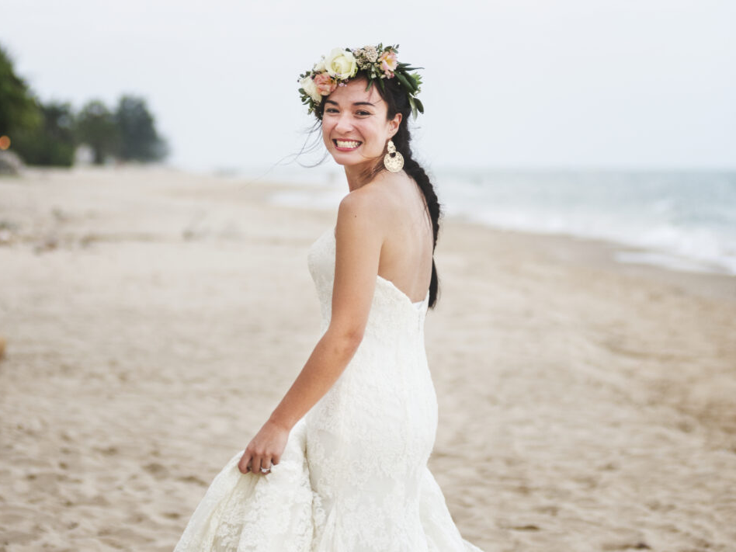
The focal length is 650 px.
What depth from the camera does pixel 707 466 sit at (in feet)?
15.0

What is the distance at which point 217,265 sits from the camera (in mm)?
11581

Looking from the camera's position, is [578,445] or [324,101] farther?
[578,445]

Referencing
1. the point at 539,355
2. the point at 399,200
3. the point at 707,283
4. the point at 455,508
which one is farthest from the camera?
the point at 707,283

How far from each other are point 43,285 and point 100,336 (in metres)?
2.65

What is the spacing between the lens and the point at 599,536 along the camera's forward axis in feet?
11.7

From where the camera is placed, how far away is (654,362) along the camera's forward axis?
7510 mm

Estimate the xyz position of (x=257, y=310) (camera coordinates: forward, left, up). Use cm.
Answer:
(887, 152, -47)

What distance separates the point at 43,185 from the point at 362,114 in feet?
90.8

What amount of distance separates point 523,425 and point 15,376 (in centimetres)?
443

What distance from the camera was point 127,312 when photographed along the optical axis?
8.17 metres

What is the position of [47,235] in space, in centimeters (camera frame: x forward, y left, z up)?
(1331, 663, 84)

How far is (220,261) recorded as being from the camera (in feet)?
39.5

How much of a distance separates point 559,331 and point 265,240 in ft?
28.9

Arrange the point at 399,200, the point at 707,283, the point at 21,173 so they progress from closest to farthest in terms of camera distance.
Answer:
1. the point at 399,200
2. the point at 707,283
3. the point at 21,173

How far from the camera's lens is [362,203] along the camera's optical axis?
168 cm

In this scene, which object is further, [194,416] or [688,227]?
[688,227]

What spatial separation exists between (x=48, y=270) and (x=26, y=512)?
7331 mm

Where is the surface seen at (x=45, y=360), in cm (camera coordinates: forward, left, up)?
(616, 309, -81)

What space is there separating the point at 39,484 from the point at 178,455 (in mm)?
910

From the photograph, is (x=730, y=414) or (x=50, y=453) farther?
(x=730, y=414)

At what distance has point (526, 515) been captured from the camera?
3.81 m

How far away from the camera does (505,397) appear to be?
6.08m
